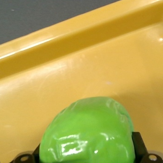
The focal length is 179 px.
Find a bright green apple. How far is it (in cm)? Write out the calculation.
Location: (87, 145)
Opposite edges: (40, 143), (133, 143)
Apparent size = 133 - 40 = 93 px
True size ≈ 5.9 cm
Depth = focal length * true size / apparent size = 179 * 5.9 / 93 = 11.4 cm
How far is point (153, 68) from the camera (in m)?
0.182
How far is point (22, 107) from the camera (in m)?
0.187
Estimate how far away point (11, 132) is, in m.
0.188
